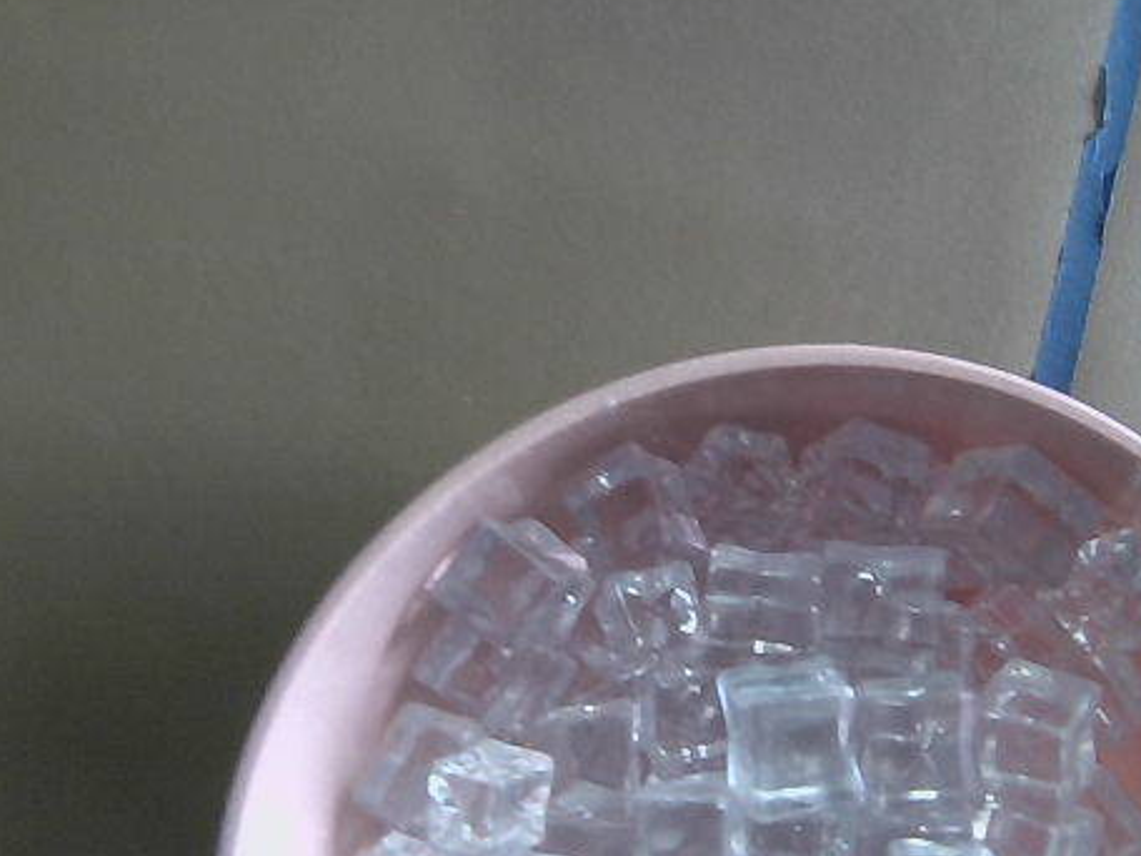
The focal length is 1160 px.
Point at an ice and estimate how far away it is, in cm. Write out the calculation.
Pixel: (486, 787)
Edges: (429, 794), (549, 794)
Size in pixels = 549 − 429 = 120 px
Real size ≈ 2.4 cm
Distance = focal length × real size ÷ size in pixels = 1160 × 2.4 ÷ 120 = 23.2 cm
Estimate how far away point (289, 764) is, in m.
0.202
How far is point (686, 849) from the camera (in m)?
0.237
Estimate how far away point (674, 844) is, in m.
0.237
